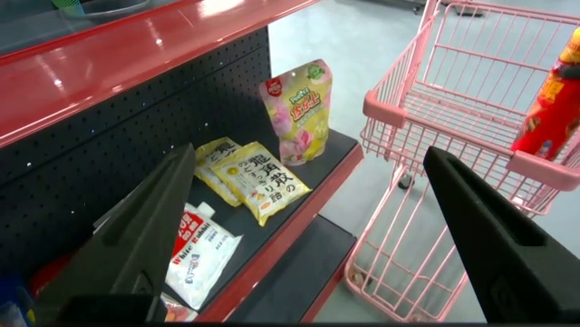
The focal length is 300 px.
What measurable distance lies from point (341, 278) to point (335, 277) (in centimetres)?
6.9

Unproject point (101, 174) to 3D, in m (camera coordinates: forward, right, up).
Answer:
(0.559, -0.355, -0.009)

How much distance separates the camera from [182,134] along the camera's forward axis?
665 millimetres

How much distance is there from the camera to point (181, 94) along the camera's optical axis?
0.627 metres

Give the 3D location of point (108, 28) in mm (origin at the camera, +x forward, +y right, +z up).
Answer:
(190, -117, 91)

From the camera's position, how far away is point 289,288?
858 millimetres

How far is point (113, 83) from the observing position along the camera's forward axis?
0.197 meters

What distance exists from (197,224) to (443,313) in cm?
73.4

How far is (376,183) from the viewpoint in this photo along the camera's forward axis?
1.277m

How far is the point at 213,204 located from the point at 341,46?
6.329 ft

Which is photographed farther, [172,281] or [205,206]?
[205,206]

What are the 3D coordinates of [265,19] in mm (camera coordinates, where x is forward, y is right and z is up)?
(273, -23, 139)

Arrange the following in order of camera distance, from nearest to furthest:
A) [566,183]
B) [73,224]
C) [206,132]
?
[566,183] < [73,224] < [206,132]

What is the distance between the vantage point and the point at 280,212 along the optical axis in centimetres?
58.4

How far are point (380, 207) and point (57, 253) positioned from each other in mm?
829

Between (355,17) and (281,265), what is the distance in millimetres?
2355

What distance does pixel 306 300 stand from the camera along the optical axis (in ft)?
2.756

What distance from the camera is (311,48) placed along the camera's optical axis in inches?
84.46

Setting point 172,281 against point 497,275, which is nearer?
point 497,275

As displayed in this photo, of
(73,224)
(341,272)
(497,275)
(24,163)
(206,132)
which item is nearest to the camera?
(497,275)

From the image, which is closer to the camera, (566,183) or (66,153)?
(566,183)

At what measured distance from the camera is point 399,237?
42.57 inches

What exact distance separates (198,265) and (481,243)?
0.468m
